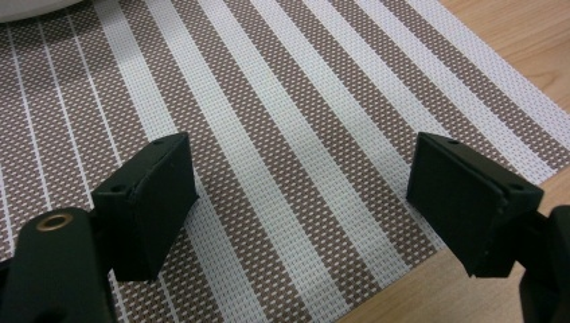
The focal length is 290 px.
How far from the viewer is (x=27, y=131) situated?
111 mm

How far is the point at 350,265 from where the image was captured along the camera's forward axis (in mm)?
92

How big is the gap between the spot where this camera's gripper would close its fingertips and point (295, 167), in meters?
0.007

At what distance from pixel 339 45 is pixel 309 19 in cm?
2.1

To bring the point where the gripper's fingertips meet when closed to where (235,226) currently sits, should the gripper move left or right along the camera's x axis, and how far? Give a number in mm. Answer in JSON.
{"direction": "left", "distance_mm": 21}

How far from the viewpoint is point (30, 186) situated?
102 millimetres

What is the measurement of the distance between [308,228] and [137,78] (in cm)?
9.3

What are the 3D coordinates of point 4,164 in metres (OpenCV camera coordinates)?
(-0.102, 0.001, 0.105)

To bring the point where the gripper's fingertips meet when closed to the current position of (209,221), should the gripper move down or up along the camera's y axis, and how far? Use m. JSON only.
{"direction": "down", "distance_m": 0.025}

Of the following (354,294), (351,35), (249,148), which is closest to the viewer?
(354,294)

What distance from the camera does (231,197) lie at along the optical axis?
10.1cm

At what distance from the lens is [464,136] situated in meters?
0.112

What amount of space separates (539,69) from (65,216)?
0.180 metres

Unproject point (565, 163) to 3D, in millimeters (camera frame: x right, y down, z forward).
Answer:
(104, 1, 108)

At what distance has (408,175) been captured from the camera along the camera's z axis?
10.5 cm

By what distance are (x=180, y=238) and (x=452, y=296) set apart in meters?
0.087

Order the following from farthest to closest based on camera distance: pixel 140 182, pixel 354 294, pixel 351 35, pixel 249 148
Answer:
pixel 351 35 → pixel 249 148 → pixel 354 294 → pixel 140 182

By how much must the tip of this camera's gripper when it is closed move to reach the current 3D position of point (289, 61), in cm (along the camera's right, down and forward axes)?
(-0.3, -3.9, 1.9)

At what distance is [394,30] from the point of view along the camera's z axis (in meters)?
0.135

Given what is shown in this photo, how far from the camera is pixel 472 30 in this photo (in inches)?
5.39

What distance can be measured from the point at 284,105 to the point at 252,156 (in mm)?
26

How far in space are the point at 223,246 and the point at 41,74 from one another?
0.109m

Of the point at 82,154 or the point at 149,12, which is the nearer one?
the point at 82,154

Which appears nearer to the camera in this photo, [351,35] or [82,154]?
[82,154]

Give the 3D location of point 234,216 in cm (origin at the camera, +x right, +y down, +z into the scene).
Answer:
(-1.7, 1.8, 9.8)

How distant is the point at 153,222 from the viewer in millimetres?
69

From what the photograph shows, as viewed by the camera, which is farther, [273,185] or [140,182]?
[273,185]
